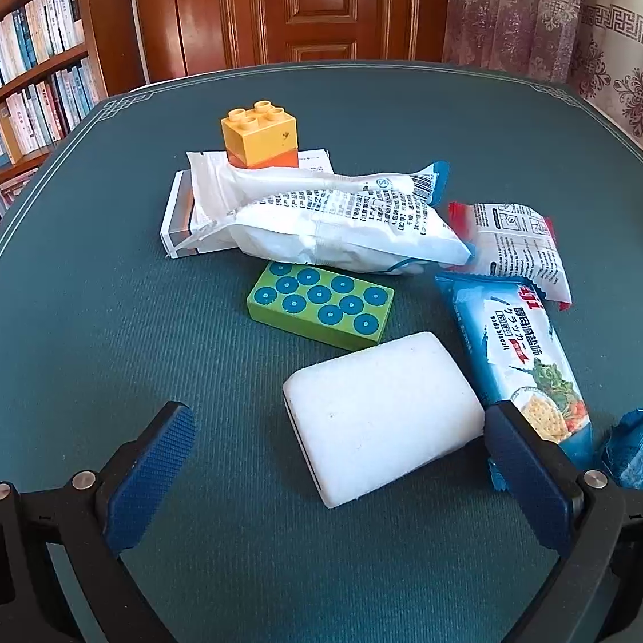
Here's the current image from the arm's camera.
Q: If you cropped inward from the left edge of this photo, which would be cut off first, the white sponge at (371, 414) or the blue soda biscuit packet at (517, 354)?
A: the white sponge
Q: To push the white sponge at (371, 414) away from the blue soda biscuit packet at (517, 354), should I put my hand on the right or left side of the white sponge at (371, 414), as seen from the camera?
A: right
